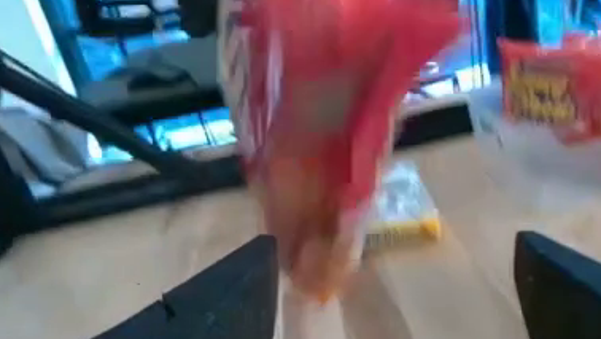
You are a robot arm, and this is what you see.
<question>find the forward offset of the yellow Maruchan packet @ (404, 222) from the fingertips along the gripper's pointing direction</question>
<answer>About 0.300 m, forward only.</answer>
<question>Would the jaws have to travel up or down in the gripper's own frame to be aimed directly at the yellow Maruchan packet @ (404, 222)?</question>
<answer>It's down in the gripper's frame.</answer>
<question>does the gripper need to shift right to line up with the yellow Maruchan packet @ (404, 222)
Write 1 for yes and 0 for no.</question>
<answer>1</answer>
